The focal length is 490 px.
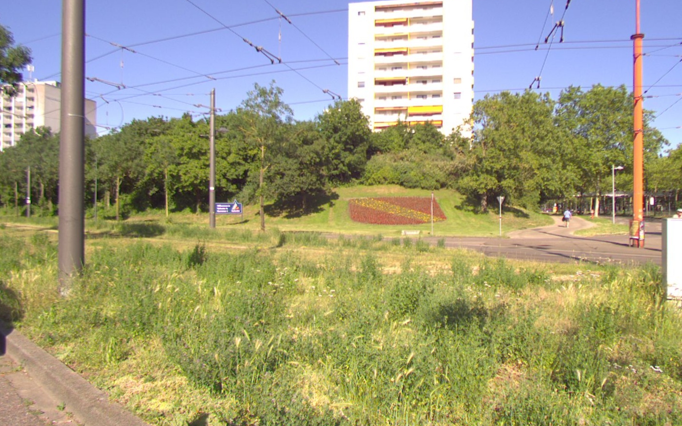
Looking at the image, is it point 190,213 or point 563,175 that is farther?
point 563,175

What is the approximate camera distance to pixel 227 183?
6260cm

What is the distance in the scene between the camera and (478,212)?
46956 mm

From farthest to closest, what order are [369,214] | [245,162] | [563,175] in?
[563,175] > [245,162] > [369,214]

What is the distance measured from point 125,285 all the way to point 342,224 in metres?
36.8

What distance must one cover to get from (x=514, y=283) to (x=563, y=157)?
67411 millimetres

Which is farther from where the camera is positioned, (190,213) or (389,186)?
(190,213)

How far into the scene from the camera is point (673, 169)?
74.8m

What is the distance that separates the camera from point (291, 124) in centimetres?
2562

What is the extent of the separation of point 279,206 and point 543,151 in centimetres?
3988

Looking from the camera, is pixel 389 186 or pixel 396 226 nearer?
pixel 396 226

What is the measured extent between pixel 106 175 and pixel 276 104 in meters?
22.6

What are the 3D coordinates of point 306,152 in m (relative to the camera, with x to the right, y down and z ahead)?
(-3.04, -5.26, 43.64)

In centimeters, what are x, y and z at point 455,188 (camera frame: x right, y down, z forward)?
(1236, -251, 5209)

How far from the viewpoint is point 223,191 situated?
54.8 metres

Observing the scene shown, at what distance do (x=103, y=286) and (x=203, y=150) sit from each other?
48.3 m

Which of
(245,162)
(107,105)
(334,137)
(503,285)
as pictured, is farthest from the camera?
(245,162)

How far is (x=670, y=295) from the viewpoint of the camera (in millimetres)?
6408

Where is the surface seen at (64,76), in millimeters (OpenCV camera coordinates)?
(-3942, -1905, 7280)

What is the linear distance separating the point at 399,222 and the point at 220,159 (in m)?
27.2

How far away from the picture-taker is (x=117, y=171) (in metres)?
39.2

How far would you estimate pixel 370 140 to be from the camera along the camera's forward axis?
186ft

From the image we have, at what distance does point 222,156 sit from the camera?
2169 inches
